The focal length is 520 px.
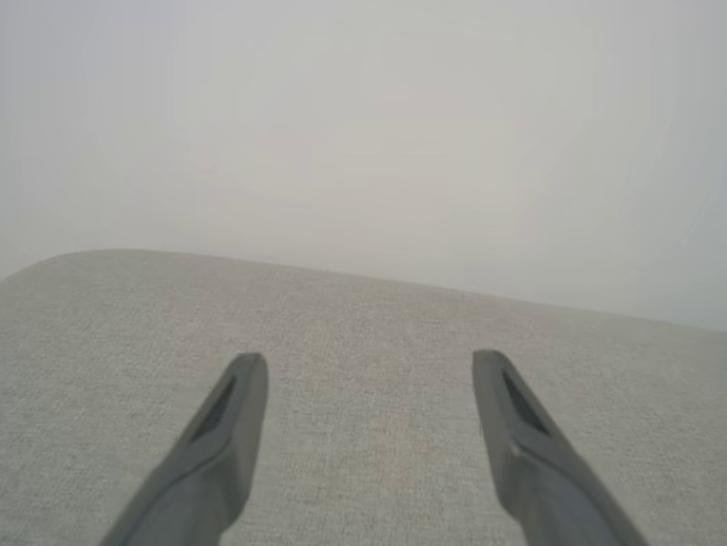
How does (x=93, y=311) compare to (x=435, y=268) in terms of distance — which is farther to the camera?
(x=435, y=268)

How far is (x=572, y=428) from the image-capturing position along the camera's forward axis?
1.069 ft

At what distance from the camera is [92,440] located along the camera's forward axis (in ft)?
0.94

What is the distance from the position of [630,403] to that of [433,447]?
6.18 inches

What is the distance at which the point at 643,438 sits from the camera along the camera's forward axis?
322 mm

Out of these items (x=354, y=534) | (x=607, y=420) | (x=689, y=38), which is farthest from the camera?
(x=689, y=38)

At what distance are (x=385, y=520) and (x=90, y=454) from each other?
0.16 m

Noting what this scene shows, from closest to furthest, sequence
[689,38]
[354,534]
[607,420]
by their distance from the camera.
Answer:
1. [354,534]
2. [607,420]
3. [689,38]

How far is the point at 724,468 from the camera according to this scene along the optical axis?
1.003ft

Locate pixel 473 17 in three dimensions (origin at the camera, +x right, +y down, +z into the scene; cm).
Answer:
(12.3, -28.6, 57.4)

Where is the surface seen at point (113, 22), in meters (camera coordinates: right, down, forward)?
(-0.286, -0.286, 0.594)

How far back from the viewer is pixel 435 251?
705mm

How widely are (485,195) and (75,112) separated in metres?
0.52

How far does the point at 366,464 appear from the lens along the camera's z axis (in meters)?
0.28

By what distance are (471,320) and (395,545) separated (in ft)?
0.78

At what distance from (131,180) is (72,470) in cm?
48.4

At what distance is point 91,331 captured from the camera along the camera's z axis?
0.39 metres

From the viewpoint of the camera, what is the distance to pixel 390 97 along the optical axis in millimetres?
622

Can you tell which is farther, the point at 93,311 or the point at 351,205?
the point at 351,205

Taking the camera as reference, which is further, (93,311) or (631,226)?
(631,226)

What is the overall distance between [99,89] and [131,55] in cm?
5.9

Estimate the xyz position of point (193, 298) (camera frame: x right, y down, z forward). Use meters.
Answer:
(-0.145, 0.022, 0.447)

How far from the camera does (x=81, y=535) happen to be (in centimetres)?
23.7
